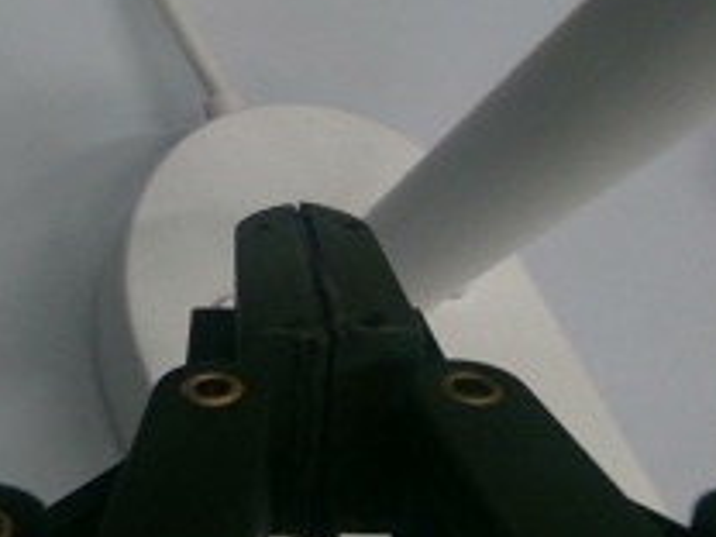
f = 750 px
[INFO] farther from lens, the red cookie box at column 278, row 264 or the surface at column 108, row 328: no red cookie box in this image
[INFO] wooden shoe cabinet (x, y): not found
